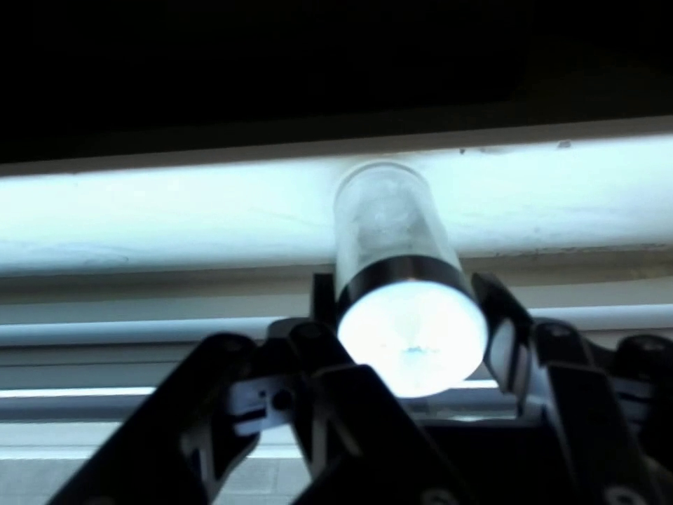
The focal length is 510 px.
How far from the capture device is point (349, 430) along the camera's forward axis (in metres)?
0.086

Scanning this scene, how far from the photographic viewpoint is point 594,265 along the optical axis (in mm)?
240

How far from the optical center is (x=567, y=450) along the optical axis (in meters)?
0.081

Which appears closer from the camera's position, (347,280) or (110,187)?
(347,280)

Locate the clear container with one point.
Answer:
[389, 217]

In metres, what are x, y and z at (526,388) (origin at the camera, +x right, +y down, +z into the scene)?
(0.047, 0.034, 0.130)

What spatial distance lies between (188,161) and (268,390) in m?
0.135

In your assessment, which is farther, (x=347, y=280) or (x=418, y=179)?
(x=418, y=179)

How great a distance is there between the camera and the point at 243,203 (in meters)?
0.226

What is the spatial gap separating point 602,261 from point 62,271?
25.7cm

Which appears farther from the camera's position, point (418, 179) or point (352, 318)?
point (418, 179)

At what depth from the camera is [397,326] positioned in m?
0.144

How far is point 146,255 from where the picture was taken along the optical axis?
9.58 inches

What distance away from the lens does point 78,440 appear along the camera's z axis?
0.787ft

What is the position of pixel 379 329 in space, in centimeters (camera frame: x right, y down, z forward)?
(1.2, 2.1, 14.5)

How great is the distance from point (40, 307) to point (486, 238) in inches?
8.35

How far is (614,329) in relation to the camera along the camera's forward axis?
0.232 m
